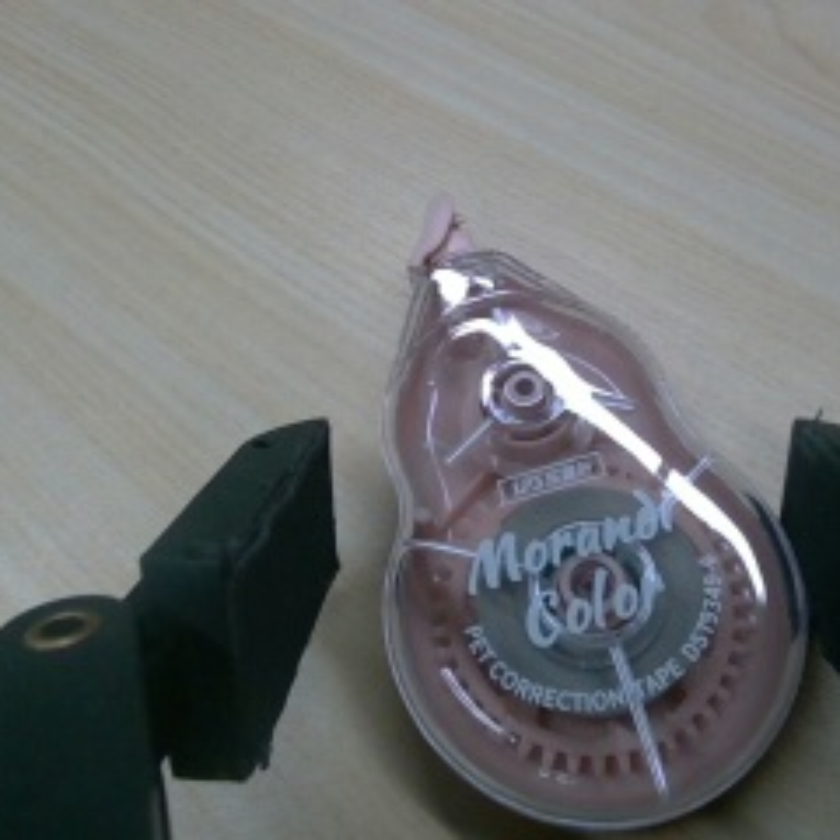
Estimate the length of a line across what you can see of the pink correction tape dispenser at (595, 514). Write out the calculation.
Actual span: about 4.0 cm
Edges: (404, 514), (768, 514)
Span in pixels = 768 - 404 = 364 px
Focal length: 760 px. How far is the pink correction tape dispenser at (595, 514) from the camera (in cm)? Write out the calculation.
Depth = focal length * actual span / span in pixels = 760 * 4.0 / 364 = 8.4 cm
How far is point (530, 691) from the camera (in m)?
0.076
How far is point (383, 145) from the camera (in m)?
0.150
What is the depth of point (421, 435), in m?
0.089
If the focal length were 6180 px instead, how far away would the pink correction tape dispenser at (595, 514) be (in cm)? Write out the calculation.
Depth = focal length * actual span / span in pixels = 6180 * 4.0 / 364 = 67.9 cm
